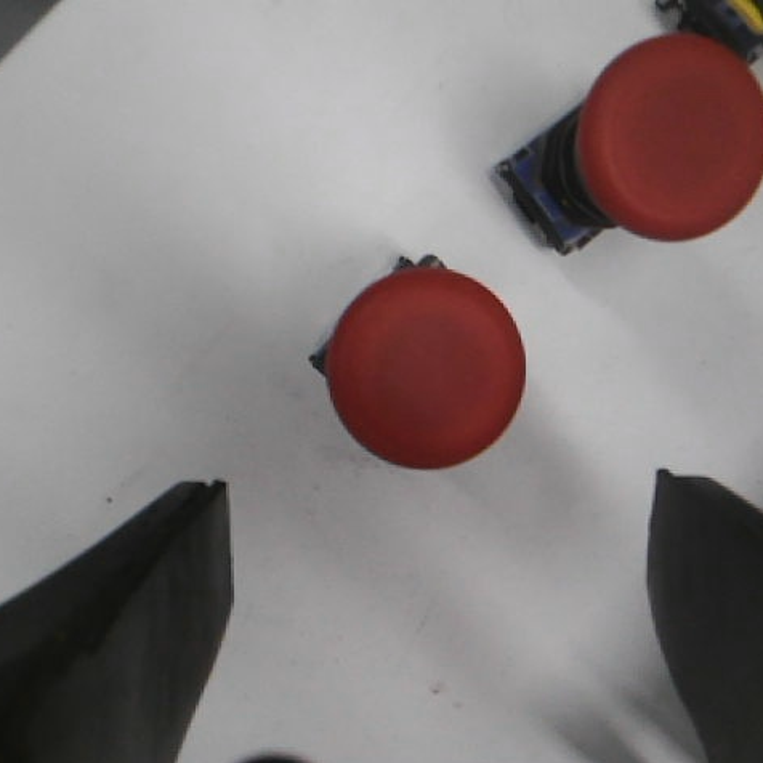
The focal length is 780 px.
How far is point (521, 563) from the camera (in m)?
0.234
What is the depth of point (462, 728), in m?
0.234
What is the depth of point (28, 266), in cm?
20.5
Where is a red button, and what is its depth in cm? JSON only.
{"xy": [427, 353], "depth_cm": 14.7}
